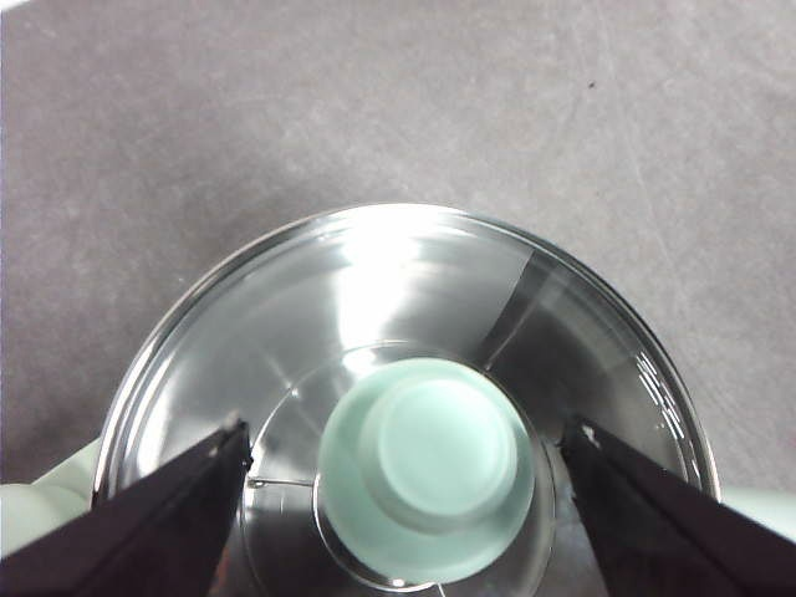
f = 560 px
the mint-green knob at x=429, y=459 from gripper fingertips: 15 mm
